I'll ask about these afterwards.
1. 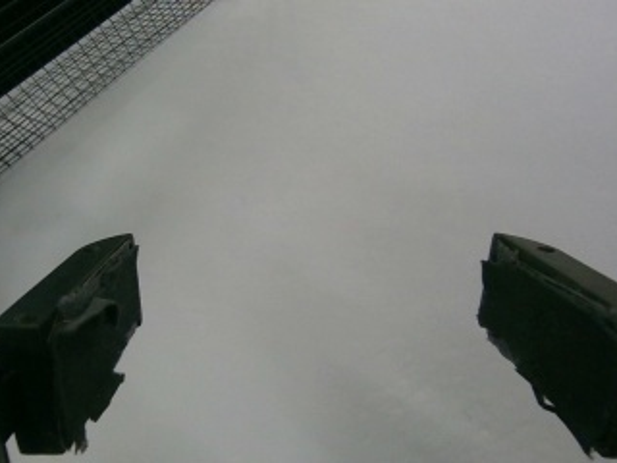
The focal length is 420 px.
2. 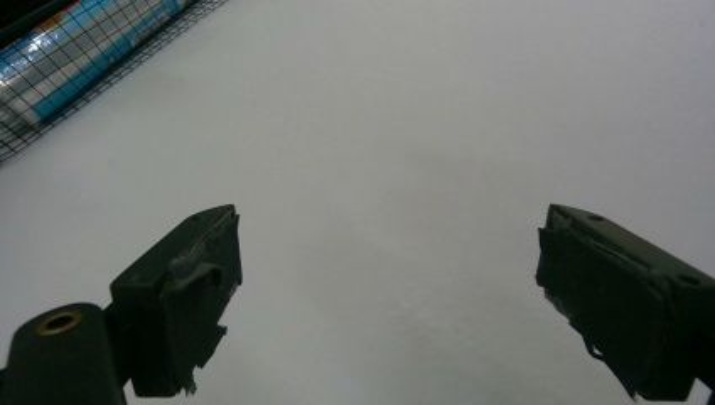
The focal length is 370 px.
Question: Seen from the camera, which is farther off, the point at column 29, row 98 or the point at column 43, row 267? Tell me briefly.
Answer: The point at column 29, row 98 is the more distant one.

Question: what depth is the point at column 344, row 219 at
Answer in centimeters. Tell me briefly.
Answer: The point at column 344, row 219 sits about 20.8 centimetres away.

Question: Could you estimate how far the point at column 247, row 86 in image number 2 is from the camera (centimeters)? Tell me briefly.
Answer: It's 30.9 centimetres away.

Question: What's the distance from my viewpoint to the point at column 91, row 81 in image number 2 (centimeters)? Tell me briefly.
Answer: Close to 36.7 centimetres.

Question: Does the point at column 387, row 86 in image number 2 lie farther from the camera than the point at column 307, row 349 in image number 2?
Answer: Yes.

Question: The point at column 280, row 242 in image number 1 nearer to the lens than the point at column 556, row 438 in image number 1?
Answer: No.

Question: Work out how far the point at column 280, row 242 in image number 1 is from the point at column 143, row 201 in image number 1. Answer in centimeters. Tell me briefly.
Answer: It's about 11.1 centimetres.

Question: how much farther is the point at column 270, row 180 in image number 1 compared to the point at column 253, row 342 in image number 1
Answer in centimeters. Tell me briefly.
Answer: It's 6.3 centimetres farther away.

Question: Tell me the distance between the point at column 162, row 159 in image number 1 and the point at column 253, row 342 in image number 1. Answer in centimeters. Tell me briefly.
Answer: The distance is about 16.8 centimetres.

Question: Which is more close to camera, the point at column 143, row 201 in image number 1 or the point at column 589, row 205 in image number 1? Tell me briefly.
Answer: The point at column 589, row 205 in image number 1 is closer to the camera.

